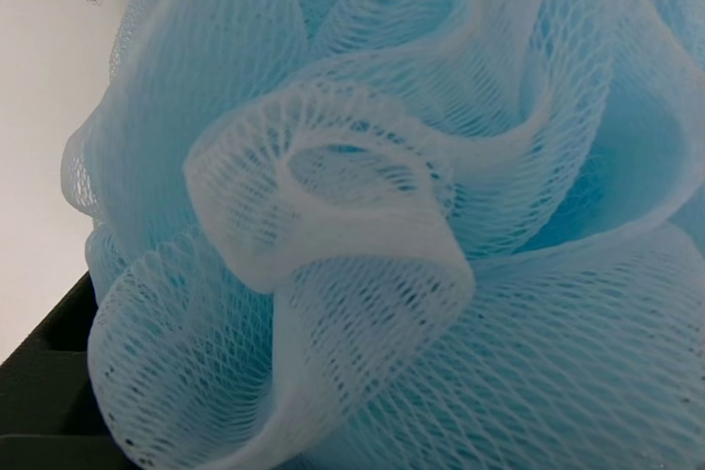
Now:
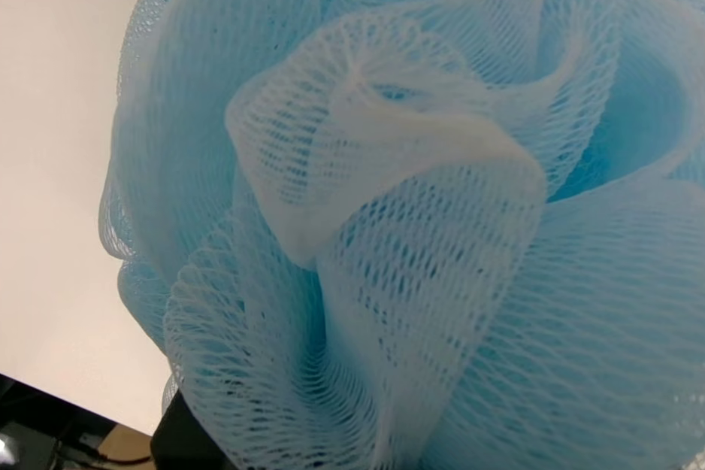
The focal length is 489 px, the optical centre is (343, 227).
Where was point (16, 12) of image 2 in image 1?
out of view
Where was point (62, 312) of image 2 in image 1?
[29, 294]
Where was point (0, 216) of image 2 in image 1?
out of view
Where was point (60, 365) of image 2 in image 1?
hidden
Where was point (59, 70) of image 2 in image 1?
out of view
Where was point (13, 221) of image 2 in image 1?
out of view
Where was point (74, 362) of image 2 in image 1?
hidden
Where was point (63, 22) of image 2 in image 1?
out of view
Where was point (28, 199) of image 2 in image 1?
out of view
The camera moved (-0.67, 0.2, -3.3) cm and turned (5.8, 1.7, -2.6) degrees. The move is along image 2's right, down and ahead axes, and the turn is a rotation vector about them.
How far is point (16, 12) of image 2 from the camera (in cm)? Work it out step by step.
In image 1: out of view, so can't triangulate
Estimated depth: about 16.3 cm
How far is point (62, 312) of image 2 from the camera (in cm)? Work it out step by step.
In image 1: (29, 294)
Lens distortion: small
With the camera's turn undone = (29, 294) rotated by (-5.8, -1.7, 2.6) degrees = (-2, 332)
Shift in x = -2 - 62 = -64 px
Pixels from centre = -2 - 343 = -345 px
Depth = (focal length * move right - pixels from centre * move ahead) / shift = (489 * (-0.67) - (-345) * (-3.3)) / (-64) = (-327.63 - 1138.5) / (-64) = -1466.13 / (-64) = 22.9 cm
